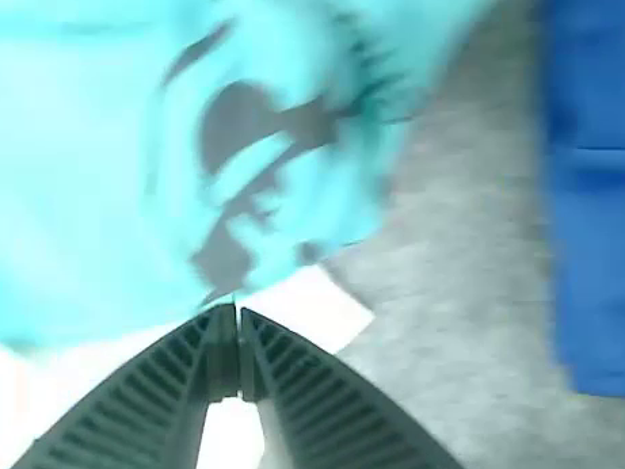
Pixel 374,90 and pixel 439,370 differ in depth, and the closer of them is pixel 374,90.
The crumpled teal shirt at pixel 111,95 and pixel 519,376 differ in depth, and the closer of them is the crumpled teal shirt at pixel 111,95.
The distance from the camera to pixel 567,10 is 213 mm.
